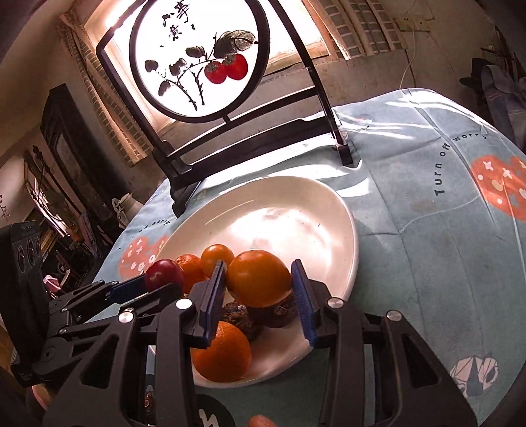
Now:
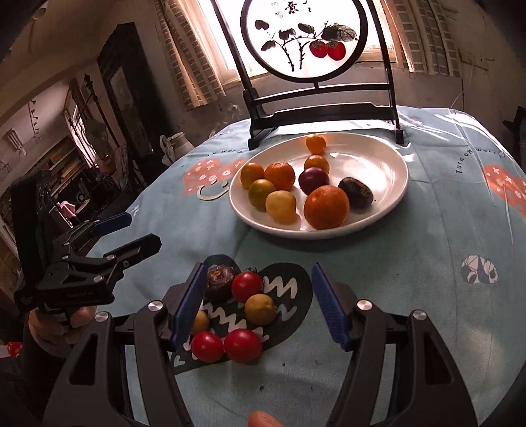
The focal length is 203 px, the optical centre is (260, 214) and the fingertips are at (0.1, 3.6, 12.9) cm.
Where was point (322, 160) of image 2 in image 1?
[223, 251]
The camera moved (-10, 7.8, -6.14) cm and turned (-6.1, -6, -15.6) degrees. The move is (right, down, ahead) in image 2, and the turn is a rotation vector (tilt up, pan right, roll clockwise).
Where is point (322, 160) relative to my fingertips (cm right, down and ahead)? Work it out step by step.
Same point in image 1: (223, 251)
Lens distortion: small
Corrected for the turn = (223, 251) rotated by (6.1, 6, 15.6) degrees = (239, 221)
Shift in x = 239 - 322 = -83 px
Pixels from centre = 239 - 260 = -21 px
Depth = (focal length * move right - pixels from centre * move ahead) / shift = (203 * (-10) - (-21) * (-6.14)) / (-83) = (-2030 - 128.94) / (-83) = -2158.94 / (-83) = 26.0 cm
Right of the camera ~ 8.3 cm
Down from the camera ~ -7.3 cm
From the fingertips = (right, down, depth) - fingertips = (8.3, -7.3, 26.0) - (0.1, 3.6, 12.9) = (8.2, -10.9, 13.1) cm
Between the fingers? no
